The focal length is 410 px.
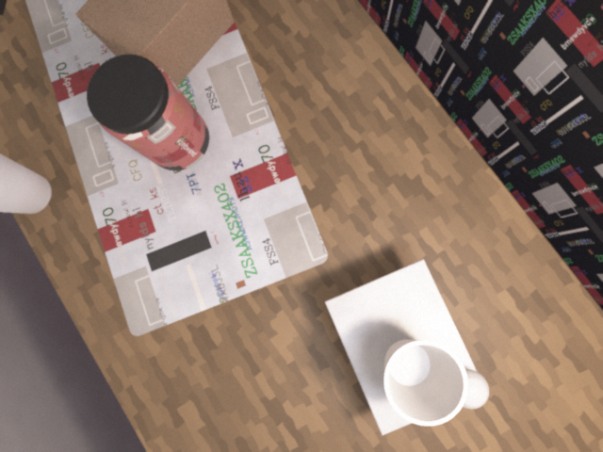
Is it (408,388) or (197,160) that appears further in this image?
(197,160)

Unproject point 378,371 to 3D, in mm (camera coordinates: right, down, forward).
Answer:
(78, 149, 417)

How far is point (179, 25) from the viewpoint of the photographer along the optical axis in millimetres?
482

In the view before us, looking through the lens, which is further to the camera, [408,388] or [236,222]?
[236,222]

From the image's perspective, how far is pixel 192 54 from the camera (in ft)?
1.76

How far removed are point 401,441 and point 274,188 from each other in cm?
34.1

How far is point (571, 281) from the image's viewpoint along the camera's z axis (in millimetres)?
489

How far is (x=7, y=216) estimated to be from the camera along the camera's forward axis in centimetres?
106.7

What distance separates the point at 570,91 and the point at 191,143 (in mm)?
509

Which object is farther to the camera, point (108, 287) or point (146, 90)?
point (108, 287)

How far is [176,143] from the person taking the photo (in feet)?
1.51

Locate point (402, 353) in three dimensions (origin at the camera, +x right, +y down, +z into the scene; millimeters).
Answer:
(103, 129, 414)

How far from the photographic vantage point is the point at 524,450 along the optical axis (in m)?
0.47

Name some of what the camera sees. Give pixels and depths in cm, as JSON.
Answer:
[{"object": "cup", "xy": [424, 381], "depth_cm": 40.5}, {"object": "jar", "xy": [147, 112], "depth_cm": 39.7}]

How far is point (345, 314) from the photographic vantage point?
42.7cm

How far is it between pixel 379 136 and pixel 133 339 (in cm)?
40.8

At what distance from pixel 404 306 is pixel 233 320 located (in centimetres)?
21.5

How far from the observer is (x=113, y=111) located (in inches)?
15.74
